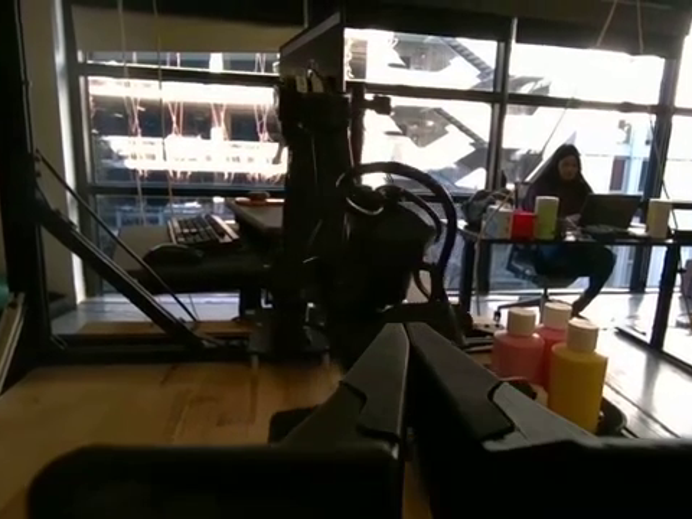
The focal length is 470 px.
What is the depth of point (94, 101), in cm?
328.7
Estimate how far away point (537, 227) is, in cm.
236.1
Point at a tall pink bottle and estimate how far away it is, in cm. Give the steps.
Location: (518, 353)
Opposite edges: (495, 340), (542, 347)
Size in the image = √((542 - 495)² + (347 - 340)²) = 48 px
Actual size ≈ 4.5 cm
Depth = focal length · actual size / size in the image = 470 · 4.5 / 48 = 44.1 cm
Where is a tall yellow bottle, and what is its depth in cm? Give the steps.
Location: (578, 365)
Opposite edges: (551, 370), (605, 378)
Size in the image = √((605 - 551)² + (378 - 370)²) = 55 px
Actual size ≈ 4.8 cm
Depth = focal length · actual size / size in the image = 470 · 4.8 / 55 = 41.0 cm
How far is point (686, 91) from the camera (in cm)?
387.0
